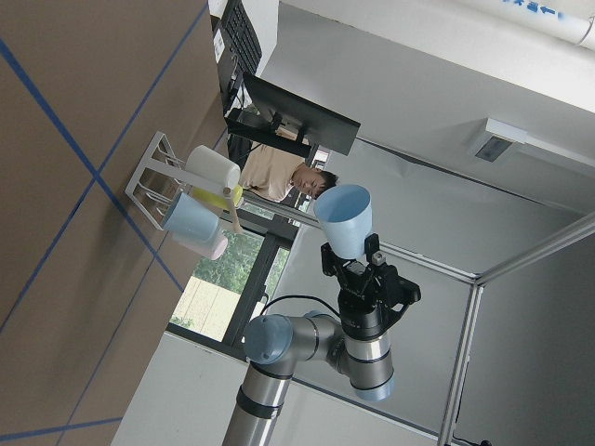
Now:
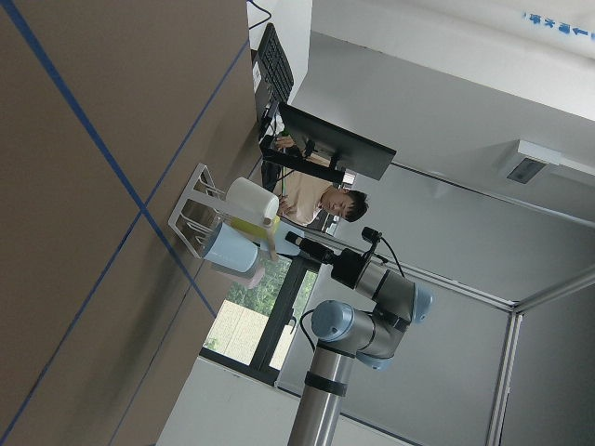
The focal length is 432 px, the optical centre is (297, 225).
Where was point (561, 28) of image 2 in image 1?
[529, 6]
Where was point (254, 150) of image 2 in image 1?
[217, 120]
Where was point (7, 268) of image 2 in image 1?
out of view
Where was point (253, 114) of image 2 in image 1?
[215, 83]
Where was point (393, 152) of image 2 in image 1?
[357, 125]
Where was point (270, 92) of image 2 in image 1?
[235, 62]
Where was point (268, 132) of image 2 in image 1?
[235, 105]
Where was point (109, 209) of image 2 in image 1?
[57, 174]
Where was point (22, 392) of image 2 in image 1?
out of view
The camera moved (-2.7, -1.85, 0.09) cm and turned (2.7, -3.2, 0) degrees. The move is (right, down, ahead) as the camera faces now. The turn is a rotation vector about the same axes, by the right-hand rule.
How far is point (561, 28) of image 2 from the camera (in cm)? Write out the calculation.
Same point in image 1: (529, 6)
Lens distortion: small
With the camera's turn undone = (529, 6) rotated by (-2.7, 3.2, 0) degrees = (555, 25)
Shift in x = 555 - 561 = -6 px, too small to triangulate
Depth: about 224.3 cm
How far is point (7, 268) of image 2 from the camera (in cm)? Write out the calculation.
Same point in image 1: out of view, so can't triangulate
Depth: about 43.8 cm
